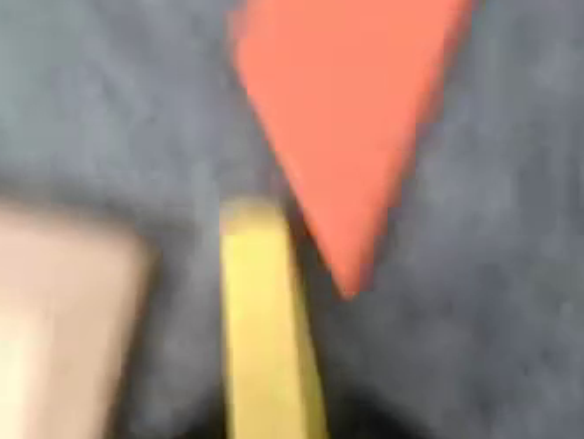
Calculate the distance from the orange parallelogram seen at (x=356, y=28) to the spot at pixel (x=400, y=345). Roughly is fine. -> In the real scene, the orange parallelogram seen at (x=356, y=28) and the spot at pixel (x=400, y=345) are separated by 0.05 m, point to point.
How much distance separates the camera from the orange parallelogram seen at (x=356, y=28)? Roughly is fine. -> From where the picture was taken, the orange parallelogram seen at (x=356, y=28) is about 0.11 m away.
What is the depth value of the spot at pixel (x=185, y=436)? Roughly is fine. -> The spot at pixel (x=185, y=436) has a depth from the camera of 0.12 m.
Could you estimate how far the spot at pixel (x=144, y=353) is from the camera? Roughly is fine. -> The spot at pixel (x=144, y=353) is at a depth of 0.12 m.
